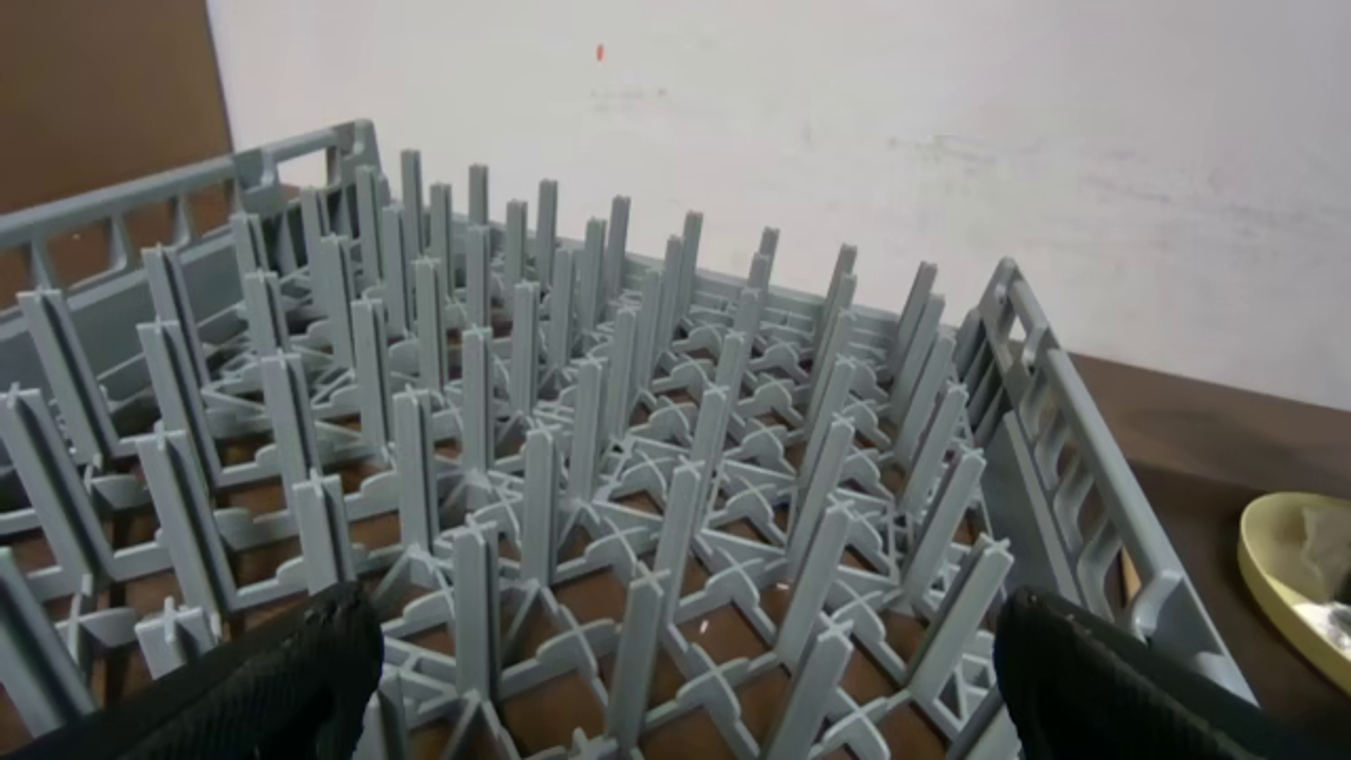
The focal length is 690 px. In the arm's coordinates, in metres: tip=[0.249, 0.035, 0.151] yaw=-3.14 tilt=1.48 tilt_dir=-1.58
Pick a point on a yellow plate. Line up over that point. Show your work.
Yellow plate: pixel (1282, 581)
Spot straight below the gripper: below the picture
Error right in the picture ~ 0.338 m
Error up in the picture ~ 0.184 m
Picture right, in the arm's axes = (cos(yaw), sin(yaw)) = (cos(-3.14), sin(-3.14)) = (-1.000, -0.002)
Picture up, in the arm's axes = (-sin(yaw), cos(yaw)) = (0.002, -1.000)
Move = error right * picture right + error up * picture up = 0.338 * (-1.000, -0.002) + 0.184 * (0.002, -1.000) = (-0.338, -0.185) m
Goal = tip + move = (0.249, 0.035) + (-0.338, -0.185) = (-0.089, -0.150) m
Distance to move = sqrt((-0.338)**2 + (-0.185)**2) = 0.385 m
Already lined up (within 0.02 m)? 0.385 >= 0.02, so no
